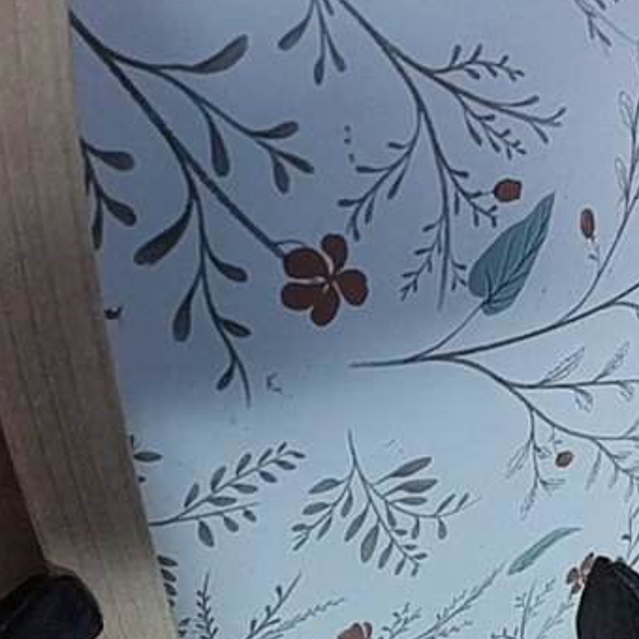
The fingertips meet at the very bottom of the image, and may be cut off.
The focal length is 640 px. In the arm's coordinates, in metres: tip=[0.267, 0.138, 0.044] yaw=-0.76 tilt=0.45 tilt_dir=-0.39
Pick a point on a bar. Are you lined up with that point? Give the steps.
Bar: pixel (23, 252)
Spot straight below the gripper: (242, 484)
Gap right in the picture ≈ -0.035 m
Gap up in the picture ≈ 0.060 m
Picture right, in the arm's axes = (cos(yaw), sin(yaw)) = (cos(-0.76), sin(-0.76)) = (0.725, -0.689)
Picture up, in the arm's axes = (-sin(yaw), cos(yaw)) = (0.689, 0.725)
Move = gap right × picture right + gap up × picture up = -0.035 × (0.725, -0.689) + 0.060 × (0.689, 0.725) = (0.016, 0.068) m
Goal = tip + move = (0.267, 0.138) + (0.016, 0.068) = (0.283, 0.206) m
Length of the move = √(0.016² + 0.068²) = 0.070 m
Lined up (within 0.02 m)? 0.070 ≥ 0.02, so no
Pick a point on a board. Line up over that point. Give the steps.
Board: pixel (23, 215)
Spot straight below the gripper: (242, 484)
Gap right in the picture ≈ -0.034 m
Gap up in the picture ≈ 0.065 m
Picture right, in the arm's axes = (cos(yaw), sin(yaw)) = (cos(-0.76), sin(-0.76)) = (0.725, -0.689)
Picture up, in the arm's axes = (-sin(yaw), cos(yaw)) = (0.689, 0.725)
Move = gap right × picture right + gap up × picture up = -0.034 × (0.725, -0.689) + 0.065 × (0.689, 0.725) = (0.020, 0.071) m
Goal = tip + move = (0.267, 0.138) + (0.020, 0.071) = (0.287, 0.209) m
Length of the move = √(0.020² + 0.071²) = 0.074 m
Lined up before moving (within 0.02 m)? 0.074 ≥ 0.02, so no
